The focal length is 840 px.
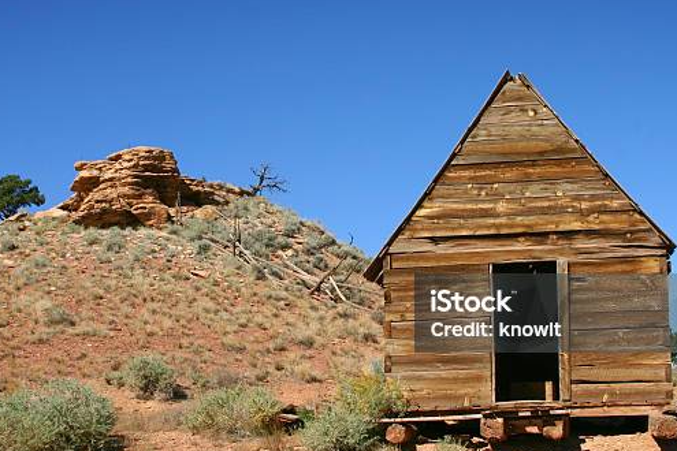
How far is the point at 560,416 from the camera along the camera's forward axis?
10537 millimetres

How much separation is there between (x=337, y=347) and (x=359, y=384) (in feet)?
42.1

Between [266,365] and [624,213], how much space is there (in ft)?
41.4

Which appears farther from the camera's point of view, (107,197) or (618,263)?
(107,197)

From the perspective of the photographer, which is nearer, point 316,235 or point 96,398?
point 96,398

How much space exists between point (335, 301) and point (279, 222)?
10.8 m

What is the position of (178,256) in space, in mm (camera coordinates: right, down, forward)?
(-6041, 1162, 31857)

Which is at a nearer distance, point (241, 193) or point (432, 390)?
point (432, 390)

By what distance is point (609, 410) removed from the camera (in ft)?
35.3

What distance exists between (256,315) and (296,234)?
12549 millimetres

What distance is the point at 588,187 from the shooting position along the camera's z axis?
443 inches

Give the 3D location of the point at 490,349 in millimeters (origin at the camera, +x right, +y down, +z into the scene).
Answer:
(1985, 1619, 11040)

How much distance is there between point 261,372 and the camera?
68.1ft

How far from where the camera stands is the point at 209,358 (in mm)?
21916

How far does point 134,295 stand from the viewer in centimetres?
2685

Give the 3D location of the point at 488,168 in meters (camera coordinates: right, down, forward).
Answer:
(2.05, -0.77, 11.47)

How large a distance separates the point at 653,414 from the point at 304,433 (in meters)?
4.44

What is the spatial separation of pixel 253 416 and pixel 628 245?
18.7 ft

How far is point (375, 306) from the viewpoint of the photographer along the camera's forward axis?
30.6 m

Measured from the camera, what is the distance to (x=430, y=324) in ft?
36.8

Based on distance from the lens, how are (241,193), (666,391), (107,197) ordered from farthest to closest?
(241,193)
(107,197)
(666,391)

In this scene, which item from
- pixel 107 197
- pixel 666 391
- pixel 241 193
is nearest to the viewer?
pixel 666 391

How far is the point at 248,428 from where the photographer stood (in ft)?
39.9
